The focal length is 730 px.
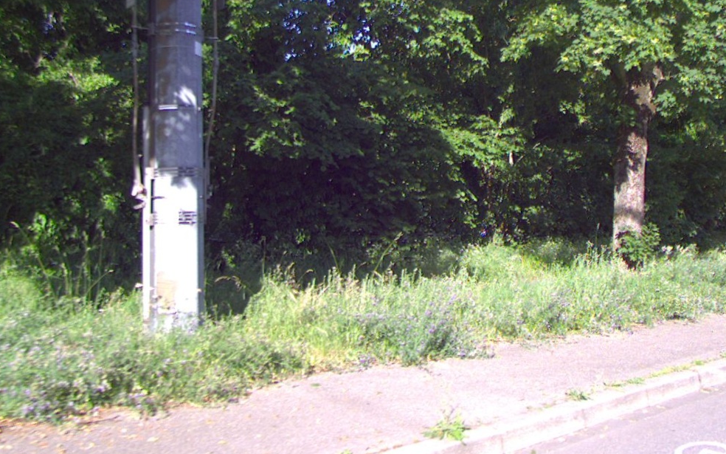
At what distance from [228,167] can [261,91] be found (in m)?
2.36

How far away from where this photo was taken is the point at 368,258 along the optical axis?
14433mm

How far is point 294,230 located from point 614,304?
6.20 metres

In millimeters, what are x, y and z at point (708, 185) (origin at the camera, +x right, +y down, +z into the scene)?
(10887, -1258, 23613)

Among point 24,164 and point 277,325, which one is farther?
point 24,164

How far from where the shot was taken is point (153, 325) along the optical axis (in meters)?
6.44

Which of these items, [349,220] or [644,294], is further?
[349,220]

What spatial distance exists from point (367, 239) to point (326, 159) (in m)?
1.75

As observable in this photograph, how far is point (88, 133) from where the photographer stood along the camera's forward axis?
1094 centimetres

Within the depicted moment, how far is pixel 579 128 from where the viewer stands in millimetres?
21301

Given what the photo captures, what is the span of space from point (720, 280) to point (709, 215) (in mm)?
12455

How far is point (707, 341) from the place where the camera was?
26.9 feet

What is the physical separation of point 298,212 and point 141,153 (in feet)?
24.0

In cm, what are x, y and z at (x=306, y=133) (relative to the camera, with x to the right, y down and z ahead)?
(-94, -150, 1205)

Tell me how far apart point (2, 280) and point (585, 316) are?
6.87 meters

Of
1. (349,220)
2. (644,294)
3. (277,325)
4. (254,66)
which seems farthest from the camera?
(349,220)

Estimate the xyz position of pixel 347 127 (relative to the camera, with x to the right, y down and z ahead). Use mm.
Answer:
(-289, -1656, 12648)

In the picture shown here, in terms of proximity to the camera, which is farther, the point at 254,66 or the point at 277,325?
the point at 254,66

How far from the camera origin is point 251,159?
12.6m

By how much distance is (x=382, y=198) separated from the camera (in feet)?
47.4

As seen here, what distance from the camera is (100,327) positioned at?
665 centimetres

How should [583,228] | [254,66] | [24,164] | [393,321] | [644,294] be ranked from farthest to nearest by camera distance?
[583,228] → [254,66] → [24,164] → [644,294] → [393,321]

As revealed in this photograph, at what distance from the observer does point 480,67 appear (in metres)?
15.4
